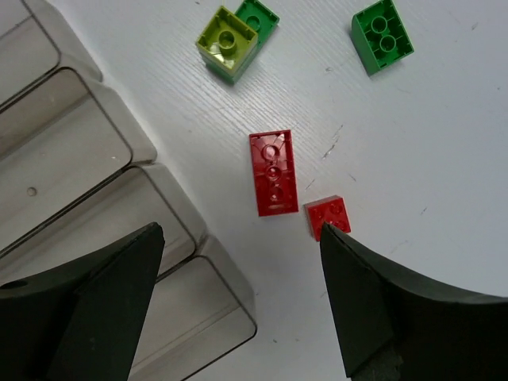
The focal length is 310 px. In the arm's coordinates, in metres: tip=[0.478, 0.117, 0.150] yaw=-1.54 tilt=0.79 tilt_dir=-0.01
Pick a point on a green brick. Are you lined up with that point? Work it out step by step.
Green brick: pixel (379, 37)
Where the gripper would land if it went straight down: (241, 199)
Offset right in the image ~ 0.109 m
Offset up in the image ~ 0.134 m
Image right, in the arm's axes = (cos(yaw), sin(yaw)) = (cos(-1.54), sin(-1.54)) = (0.031, -1.000)
Image up, in the arm's axes = (-sin(yaw), cos(yaw)) = (1.000, 0.031)
Move = offset right * image right + offset up * image up = 0.109 * (0.031, -1.000) + 0.134 * (1.000, 0.031) = (0.137, -0.105) m
Target = tip + move = (0.478, 0.117) + (0.137, -0.105) = (0.615, 0.012) m
Length of the move = sqrt(0.137**2 + (-0.105)**2) = 0.173 m
Lined up (within 0.02 m)? 0.173 >= 0.02, so no
